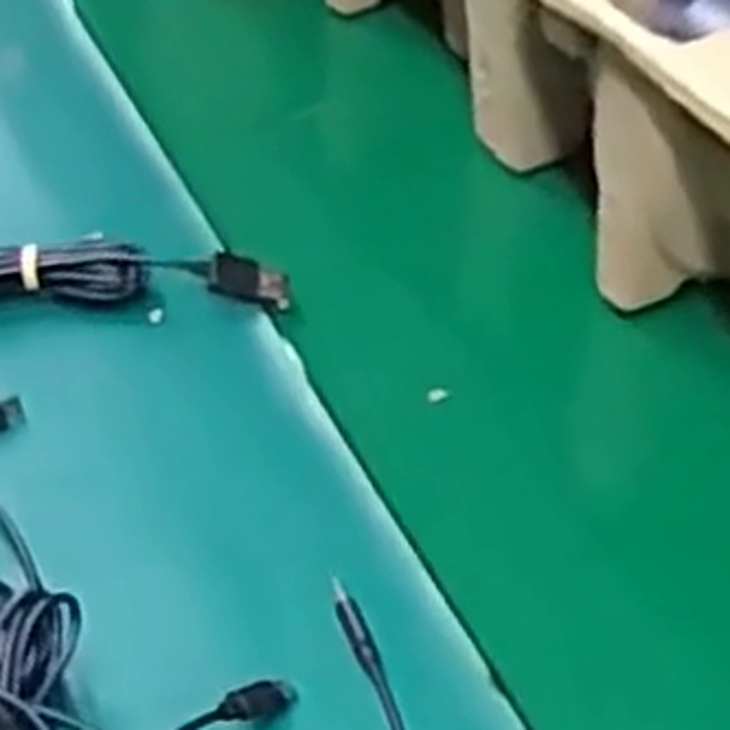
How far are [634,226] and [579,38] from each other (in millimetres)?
67

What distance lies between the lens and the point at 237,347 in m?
0.56

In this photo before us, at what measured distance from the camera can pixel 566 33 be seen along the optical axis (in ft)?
1.71

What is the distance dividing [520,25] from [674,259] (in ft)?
0.33

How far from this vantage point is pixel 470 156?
2.268 feet

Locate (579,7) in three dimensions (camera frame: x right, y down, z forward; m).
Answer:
(0.064, -0.107, 0.505)

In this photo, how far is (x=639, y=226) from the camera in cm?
54.5

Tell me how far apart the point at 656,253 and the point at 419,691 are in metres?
0.19

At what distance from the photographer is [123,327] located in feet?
1.85

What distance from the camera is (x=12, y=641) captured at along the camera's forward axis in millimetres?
428

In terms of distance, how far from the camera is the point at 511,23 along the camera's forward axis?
22.71 inches

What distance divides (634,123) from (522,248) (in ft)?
0.55

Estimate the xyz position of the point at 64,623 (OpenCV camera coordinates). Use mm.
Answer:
(-83, 72, 428)

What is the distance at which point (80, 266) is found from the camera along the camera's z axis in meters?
0.56

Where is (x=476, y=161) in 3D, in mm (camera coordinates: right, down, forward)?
(46, -84, 689)

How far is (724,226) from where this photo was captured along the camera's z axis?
1.742 ft
